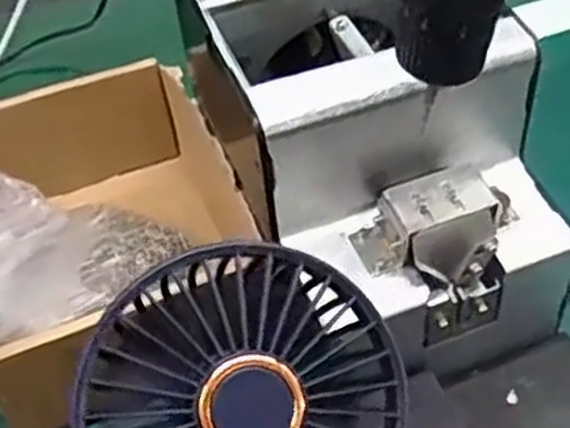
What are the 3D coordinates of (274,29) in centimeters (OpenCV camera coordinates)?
(-0.4, -8.6, 40.3)

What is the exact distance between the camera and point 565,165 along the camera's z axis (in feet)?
1.682

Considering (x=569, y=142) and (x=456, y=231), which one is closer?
(x=456, y=231)

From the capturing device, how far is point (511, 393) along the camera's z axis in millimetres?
386

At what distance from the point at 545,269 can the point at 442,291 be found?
2.48 inches

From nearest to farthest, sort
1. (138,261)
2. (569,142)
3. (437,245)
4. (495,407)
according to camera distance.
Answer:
(437,245)
(495,407)
(138,261)
(569,142)

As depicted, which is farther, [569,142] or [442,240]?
[569,142]

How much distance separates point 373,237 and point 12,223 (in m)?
0.164

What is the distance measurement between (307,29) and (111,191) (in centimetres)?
16.7

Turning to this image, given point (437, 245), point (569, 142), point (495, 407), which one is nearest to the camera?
point (437, 245)

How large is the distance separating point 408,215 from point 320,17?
11.4 centimetres

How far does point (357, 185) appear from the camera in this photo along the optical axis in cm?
37.8

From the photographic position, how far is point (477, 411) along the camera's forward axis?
1.244ft

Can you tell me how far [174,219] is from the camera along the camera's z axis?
490 millimetres

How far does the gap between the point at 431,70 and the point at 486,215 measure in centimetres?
8.0

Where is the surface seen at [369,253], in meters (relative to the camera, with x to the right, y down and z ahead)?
(0.037, 0.017, 0.362)

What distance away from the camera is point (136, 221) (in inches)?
18.38

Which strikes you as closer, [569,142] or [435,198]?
[435,198]

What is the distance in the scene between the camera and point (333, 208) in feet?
1.250

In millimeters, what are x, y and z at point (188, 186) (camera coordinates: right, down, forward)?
(-56, -16, 504)

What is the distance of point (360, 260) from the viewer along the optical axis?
35.9cm

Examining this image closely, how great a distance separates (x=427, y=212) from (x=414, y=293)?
3.4cm

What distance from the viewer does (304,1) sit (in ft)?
1.309
